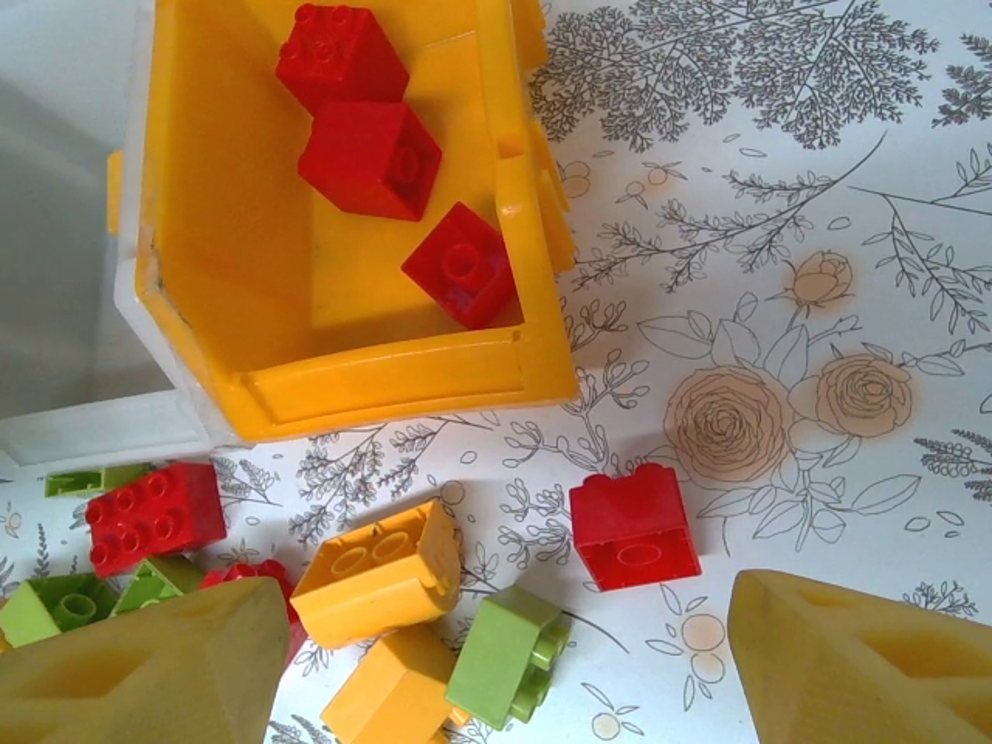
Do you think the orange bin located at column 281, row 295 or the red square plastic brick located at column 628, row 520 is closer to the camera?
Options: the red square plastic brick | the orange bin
the red square plastic brick
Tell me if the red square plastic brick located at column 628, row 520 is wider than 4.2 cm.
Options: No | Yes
No
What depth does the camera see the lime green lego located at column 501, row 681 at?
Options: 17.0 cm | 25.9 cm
17.0 cm
